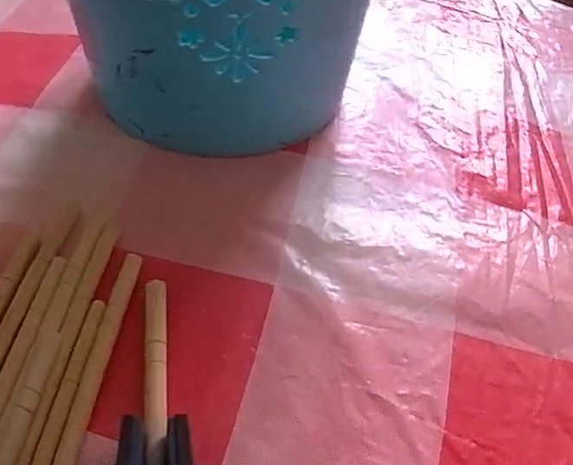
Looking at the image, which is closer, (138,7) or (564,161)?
(138,7)

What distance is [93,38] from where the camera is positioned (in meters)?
0.157

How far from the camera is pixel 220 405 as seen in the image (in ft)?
0.434

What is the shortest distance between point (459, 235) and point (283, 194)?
61 millimetres

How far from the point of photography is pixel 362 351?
146mm

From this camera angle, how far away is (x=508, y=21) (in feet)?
0.910

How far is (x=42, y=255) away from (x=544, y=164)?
19.4 cm

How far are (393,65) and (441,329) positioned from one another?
13.0 cm

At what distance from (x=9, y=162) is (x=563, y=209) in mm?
211

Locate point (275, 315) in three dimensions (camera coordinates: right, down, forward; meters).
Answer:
(-0.003, 0.023, 0.150)

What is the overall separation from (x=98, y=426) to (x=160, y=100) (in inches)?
4.04

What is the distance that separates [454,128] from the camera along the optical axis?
210mm

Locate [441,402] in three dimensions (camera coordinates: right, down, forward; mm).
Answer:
(45, 45, 139)

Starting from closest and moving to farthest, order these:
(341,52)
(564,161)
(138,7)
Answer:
(138,7)
(341,52)
(564,161)

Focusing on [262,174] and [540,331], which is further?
[262,174]

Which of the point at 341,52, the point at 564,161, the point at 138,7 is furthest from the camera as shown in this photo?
the point at 564,161

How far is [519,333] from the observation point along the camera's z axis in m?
0.155

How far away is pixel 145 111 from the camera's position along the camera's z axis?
0.173 m

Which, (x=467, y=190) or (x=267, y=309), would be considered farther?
(x=467, y=190)

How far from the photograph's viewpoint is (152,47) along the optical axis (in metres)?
0.148

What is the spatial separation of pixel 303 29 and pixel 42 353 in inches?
4.73

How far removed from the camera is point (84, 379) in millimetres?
129

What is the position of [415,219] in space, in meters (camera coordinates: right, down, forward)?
(0.044, -0.005, 0.179)
